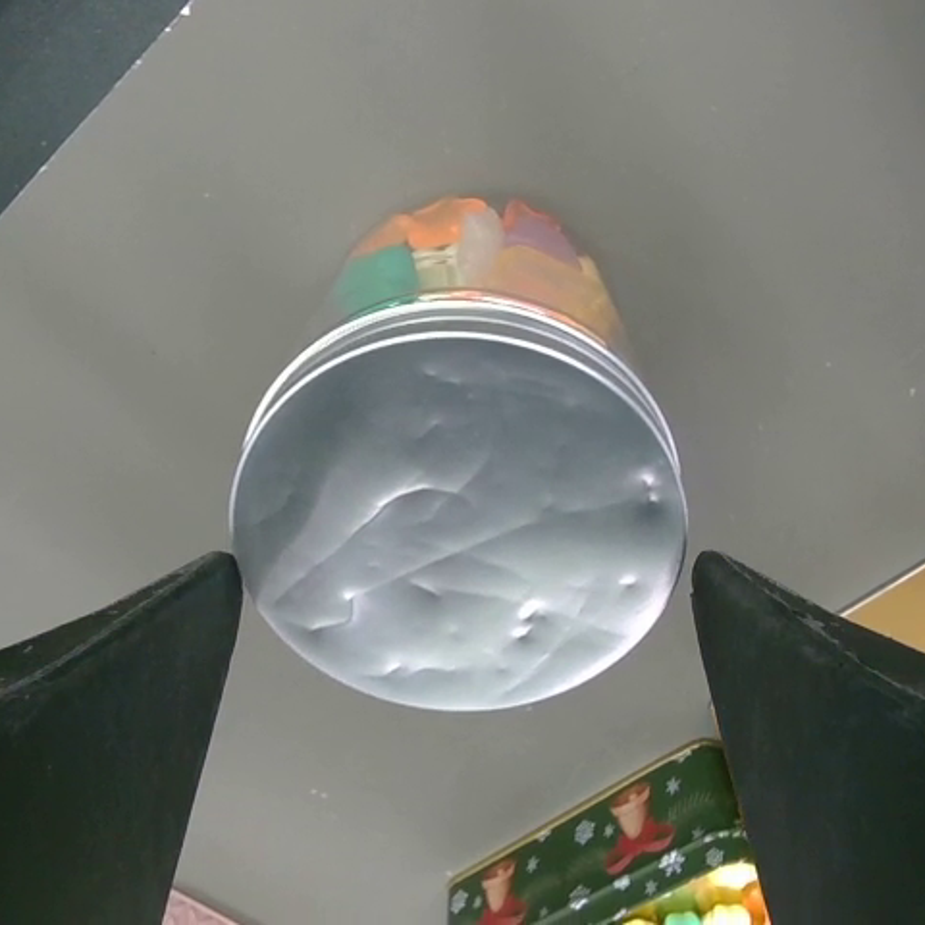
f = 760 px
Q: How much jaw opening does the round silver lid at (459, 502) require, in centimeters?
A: 8
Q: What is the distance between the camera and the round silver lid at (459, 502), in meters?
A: 0.13
